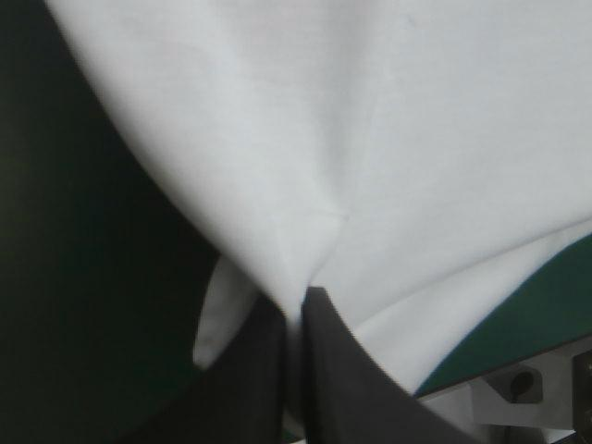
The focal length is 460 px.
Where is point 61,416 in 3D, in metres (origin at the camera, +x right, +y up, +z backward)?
(-0.081, -0.077, -0.163)

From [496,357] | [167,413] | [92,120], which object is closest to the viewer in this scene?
[167,413]

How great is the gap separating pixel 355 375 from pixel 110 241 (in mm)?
104

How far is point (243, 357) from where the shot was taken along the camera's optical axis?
3.25 inches

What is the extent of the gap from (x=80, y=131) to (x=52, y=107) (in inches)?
0.40

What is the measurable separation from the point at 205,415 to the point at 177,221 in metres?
0.096

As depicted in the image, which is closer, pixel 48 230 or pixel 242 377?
pixel 242 377

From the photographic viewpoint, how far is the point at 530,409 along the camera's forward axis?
22.6cm

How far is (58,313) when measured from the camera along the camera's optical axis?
0.499 feet

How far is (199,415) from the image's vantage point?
6.5 centimetres

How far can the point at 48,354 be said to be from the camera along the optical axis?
0.155 m

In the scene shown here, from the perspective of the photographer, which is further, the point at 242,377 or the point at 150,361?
the point at 150,361

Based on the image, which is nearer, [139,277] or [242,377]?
[242,377]

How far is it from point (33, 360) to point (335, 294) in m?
0.103

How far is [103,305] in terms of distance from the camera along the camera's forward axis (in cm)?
15.5

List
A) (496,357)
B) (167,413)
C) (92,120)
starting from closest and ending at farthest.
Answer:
1. (167,413)
2. (92,120)
3. (496,357)

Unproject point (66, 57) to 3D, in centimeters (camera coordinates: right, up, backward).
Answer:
(-6.5, 4.1, -13.3)

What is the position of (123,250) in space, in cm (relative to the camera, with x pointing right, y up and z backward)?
(-5.6, -1.7, -15.3)

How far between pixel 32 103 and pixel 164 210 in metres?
0.049

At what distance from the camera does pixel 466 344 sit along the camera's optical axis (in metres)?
0.200

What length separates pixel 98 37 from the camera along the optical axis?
122 mm

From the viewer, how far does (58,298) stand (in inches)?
5.94

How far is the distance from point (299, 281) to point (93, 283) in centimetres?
7.6
